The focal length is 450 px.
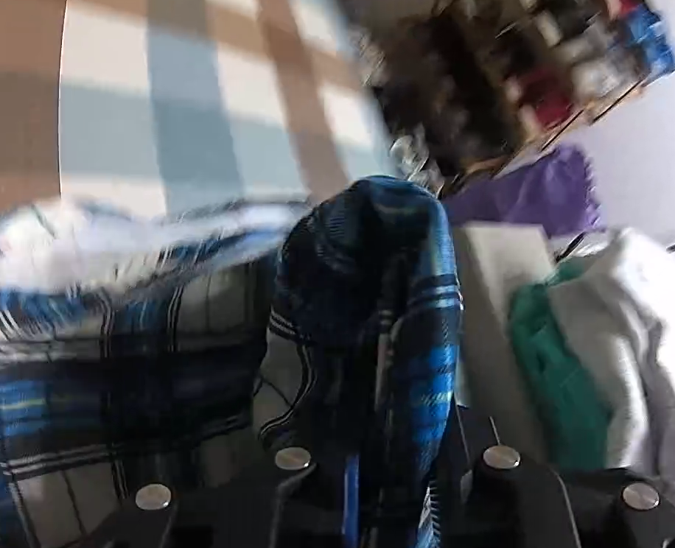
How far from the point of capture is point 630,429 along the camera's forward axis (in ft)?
1.077

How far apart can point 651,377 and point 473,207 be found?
1.032 meters

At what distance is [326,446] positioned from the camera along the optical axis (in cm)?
8.3

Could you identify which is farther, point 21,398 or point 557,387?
point 557,387

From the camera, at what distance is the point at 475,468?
0.073 m

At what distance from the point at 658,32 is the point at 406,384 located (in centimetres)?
148.0

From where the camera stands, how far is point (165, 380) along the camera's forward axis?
17.0 cm

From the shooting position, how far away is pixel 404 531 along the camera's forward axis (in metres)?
0.088

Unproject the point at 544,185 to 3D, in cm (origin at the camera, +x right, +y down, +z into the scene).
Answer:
(58.4, -25.3, 117.7)

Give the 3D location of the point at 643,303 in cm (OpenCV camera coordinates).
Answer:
(28.4, 3.1, 35.4)

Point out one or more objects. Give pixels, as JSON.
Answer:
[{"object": "bed", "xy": [26, 50]}]

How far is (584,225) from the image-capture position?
1.124 m

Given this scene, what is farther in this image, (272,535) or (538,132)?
(538,132)

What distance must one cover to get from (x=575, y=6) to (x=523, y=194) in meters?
0.606

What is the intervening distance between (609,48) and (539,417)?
1.142 meters

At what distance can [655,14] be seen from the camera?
962mm

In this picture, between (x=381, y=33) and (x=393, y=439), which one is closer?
(x=393, y=439)

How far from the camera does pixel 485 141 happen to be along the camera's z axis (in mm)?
1331
